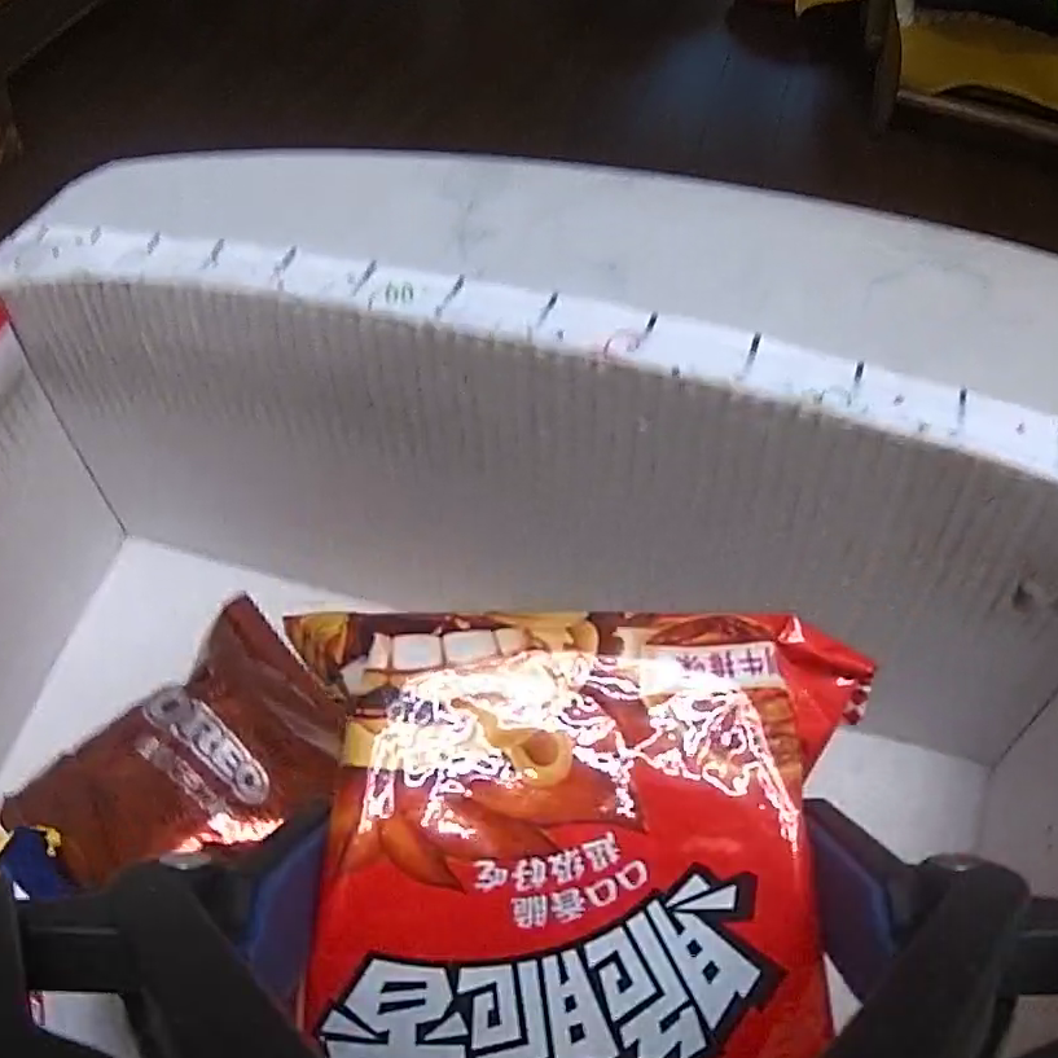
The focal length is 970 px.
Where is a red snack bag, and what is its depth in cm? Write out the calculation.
Pixel: (569, 852)
Edges: (326, 855), (808, 861)
Span in the image = sqrt((808 - 326)^2 + (861 - 855)^2) = 482 px
Real span: about 6.4 cm
Distance from the camera = focal length * real span / span in the image = 970 * 6.4 / 482 = 12.9 cm
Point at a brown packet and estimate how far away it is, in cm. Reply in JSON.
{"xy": [209, 764], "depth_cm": 19.4}
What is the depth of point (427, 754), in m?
0.129
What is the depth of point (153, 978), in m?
0.070
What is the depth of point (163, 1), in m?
2.280
